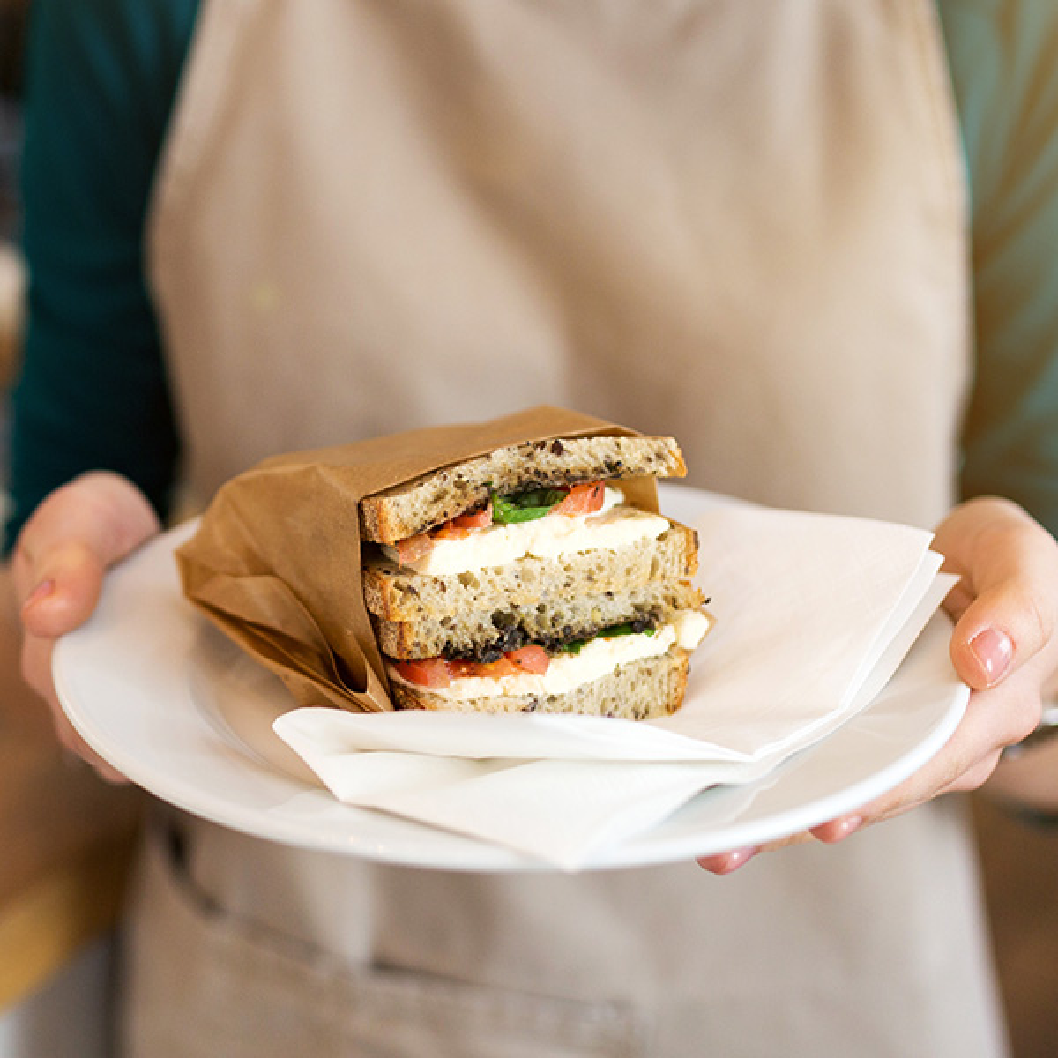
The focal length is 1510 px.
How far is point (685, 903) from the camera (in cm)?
56.9
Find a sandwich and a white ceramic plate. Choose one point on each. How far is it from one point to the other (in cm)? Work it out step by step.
Sandwich: pixel (536, 581), depth: about 45.9 cm
White ceramic plate: pixel (274, 797), depth: about 37.4 cm
Gap across the image: about 8.3 cm
Depth gap = 45.9 - 37.4 = 8.5 cm
Total distance = sqrt(gap across the image^2 + depth gap^2) = sqrt(8.3^2 + 8.5^2) = 11.9 cm
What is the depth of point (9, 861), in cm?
59.1
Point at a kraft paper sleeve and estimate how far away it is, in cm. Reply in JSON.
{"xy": [318, 547], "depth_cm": 45.2}
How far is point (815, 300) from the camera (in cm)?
55.6
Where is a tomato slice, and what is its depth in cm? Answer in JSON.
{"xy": [503, 665], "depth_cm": 45.2}
